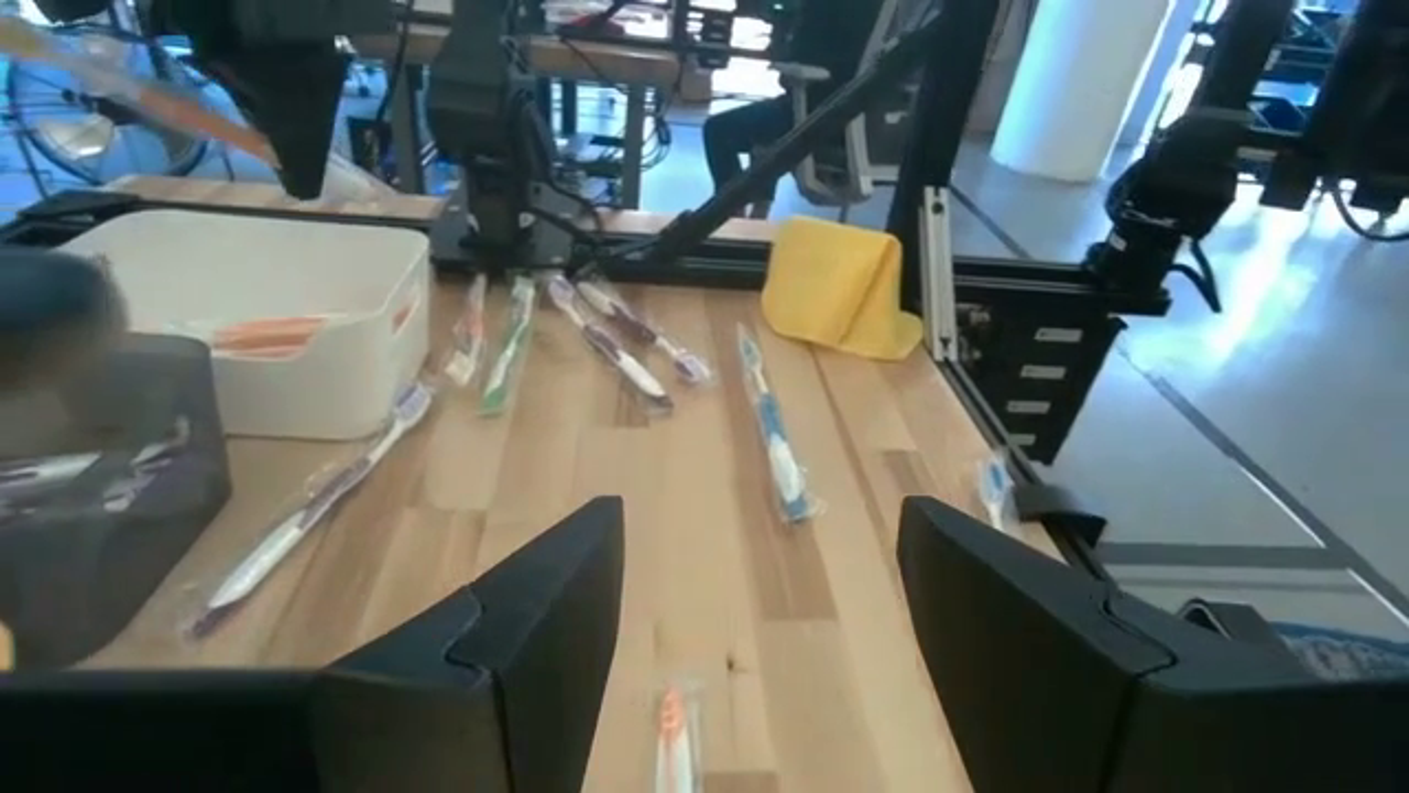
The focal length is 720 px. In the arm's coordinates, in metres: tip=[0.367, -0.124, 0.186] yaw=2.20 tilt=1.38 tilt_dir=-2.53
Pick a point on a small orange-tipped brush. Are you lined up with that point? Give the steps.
Small orange-tipped brush: at (674, 728)
Where the gripper would land, going straight down: below the picture
Offset right in the picture ≈ -0.005 m
Offset up in the picture ≈ 0.097 m
Picture right, in the arm's axes = (cos(yaw), sin(yaw)) = (cos(2.20), sin(2.20)) = (-0.589, 0.808)
Picture up, in the arm's axes = (-sin(yaw), cos(yaw)) = (-0.808, -0.589)
Move = offset right · picture right + offset up · picture up = -0.005 · (-0.589, 0.808) + 0.097 · (-0.808, -0.589) = (-0.075, -0.061) m
Goal = tip + move = (0.367, -0.124) + (-0.075, -0.061) = (0.292, -0.185) m
Distance to move = √((-0.075)² + (-0.061)²) = 0.097 m
Lined up (within 0.02 m)? 0.097 ≥ 0.02, so no
